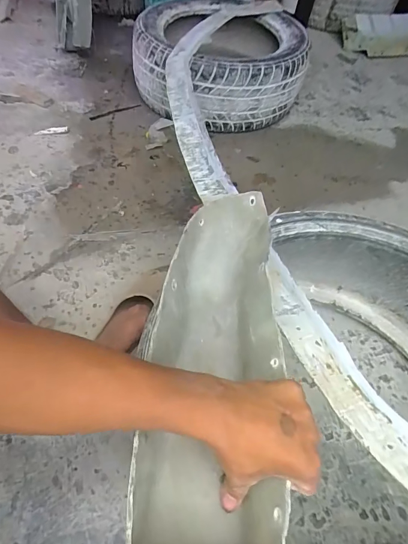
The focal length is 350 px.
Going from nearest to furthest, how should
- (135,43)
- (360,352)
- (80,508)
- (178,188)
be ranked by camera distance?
(80,508) → (360,352) → (178,188) → (135,43)

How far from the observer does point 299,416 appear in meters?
0.317

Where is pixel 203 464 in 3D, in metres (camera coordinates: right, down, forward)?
(-0.002, 0.203, 0.382)

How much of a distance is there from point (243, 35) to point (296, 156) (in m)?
0.562

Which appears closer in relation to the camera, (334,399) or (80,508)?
(334,399)

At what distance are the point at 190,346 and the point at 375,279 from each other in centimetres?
50.7

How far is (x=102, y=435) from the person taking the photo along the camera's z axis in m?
0.633

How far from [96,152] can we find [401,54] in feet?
5.222

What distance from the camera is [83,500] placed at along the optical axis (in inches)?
22.54

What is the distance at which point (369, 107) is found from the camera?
4.722 feet

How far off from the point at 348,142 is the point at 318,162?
0.666 feet

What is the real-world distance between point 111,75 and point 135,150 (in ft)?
1.533

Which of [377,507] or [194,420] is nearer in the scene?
[194,420]

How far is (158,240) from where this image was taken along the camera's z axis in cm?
89.2

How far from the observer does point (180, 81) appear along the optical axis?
904mm

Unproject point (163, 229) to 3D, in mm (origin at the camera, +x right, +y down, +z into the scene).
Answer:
(-108, -114, 919)

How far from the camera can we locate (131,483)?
29.1 centimetres

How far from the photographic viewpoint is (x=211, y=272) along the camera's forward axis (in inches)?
19.93

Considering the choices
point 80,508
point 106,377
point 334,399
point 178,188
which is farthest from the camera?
point 178,188

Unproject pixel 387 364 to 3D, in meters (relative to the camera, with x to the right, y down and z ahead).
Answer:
(0.386, 0.195, 0.781)

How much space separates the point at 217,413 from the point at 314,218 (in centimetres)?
44.6

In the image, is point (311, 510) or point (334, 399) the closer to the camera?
point (334, 399)

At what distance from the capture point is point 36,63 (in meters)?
1.365
